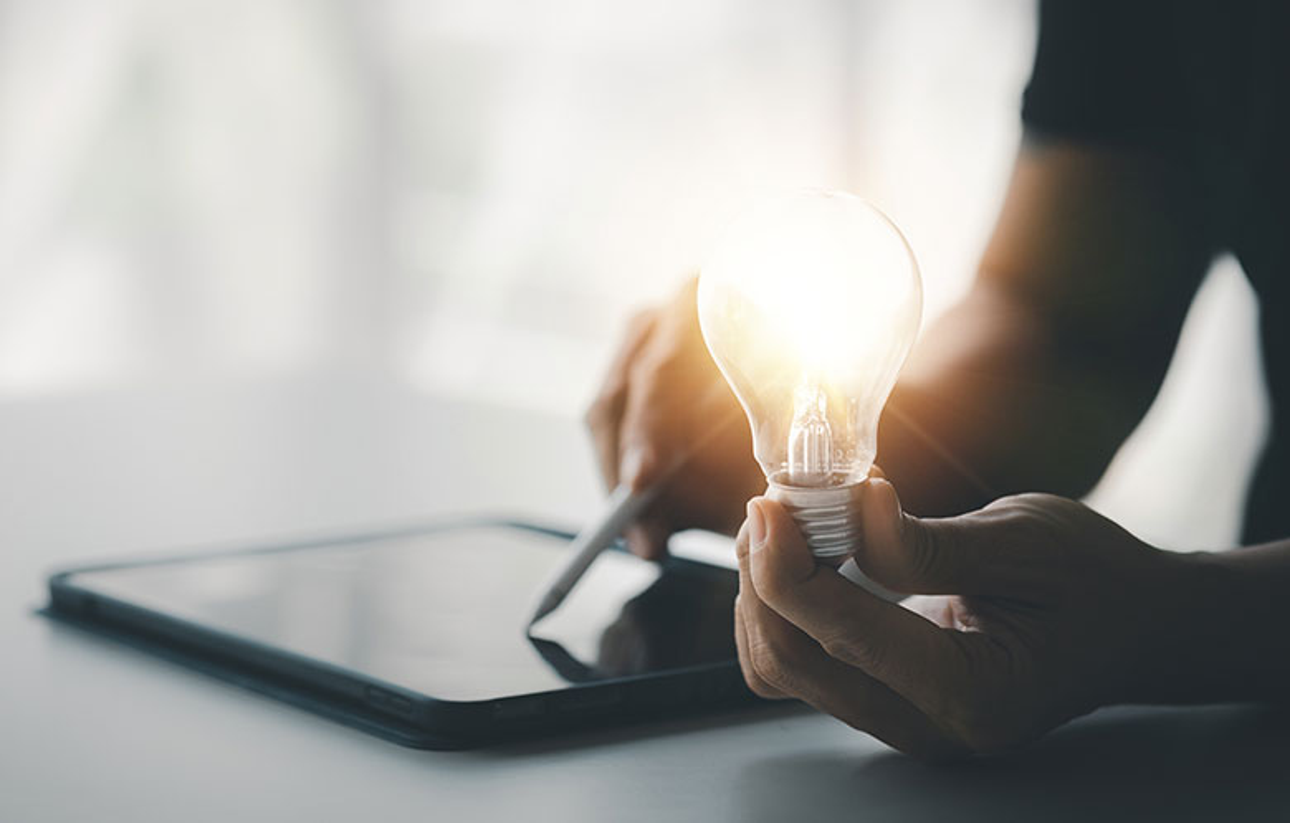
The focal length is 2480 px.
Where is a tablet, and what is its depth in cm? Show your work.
Position in the image: (429, 632)
Edge pixels: (52, 602), (731, 651)
Apparent span = sqrt((731 - 52)**2 + (651 - 602)**2) = 681 px
True span ~ 21.0 cm
Distance from the camera = focal length * true span / apparent span = 2480 * 21.0 / 681 = 76.5 cm
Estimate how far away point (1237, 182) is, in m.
1.073
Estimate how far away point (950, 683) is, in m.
0.634
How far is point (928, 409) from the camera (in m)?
0.914
